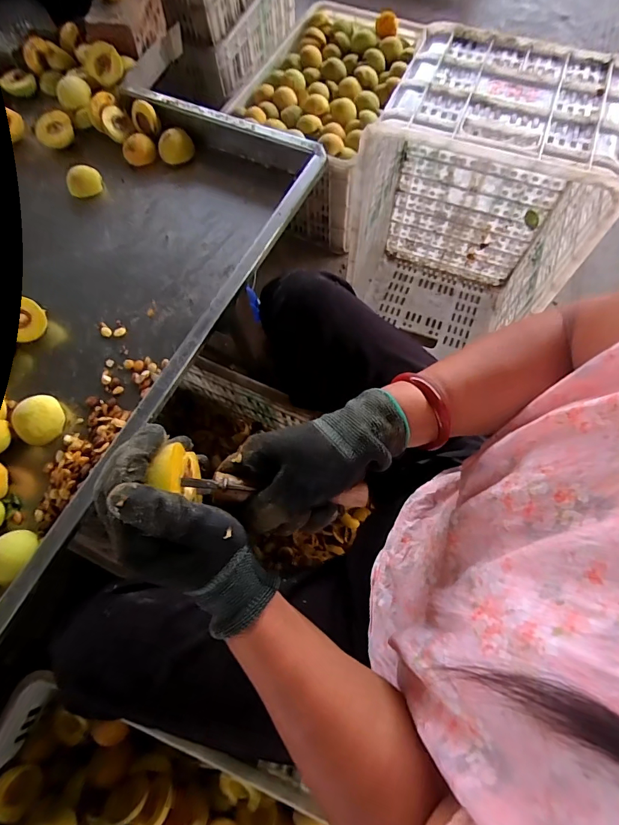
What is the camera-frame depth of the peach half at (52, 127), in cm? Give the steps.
Edges: (55, 109), (55, 150)
True size across the view ≈ 7.1 cm
Apparent size = 150 − 109 = 41 px
Focal length ≈ 410 px
Depth = focal length × true size / apparent size = 410 × 7.1 / 41 = 71.0 cm
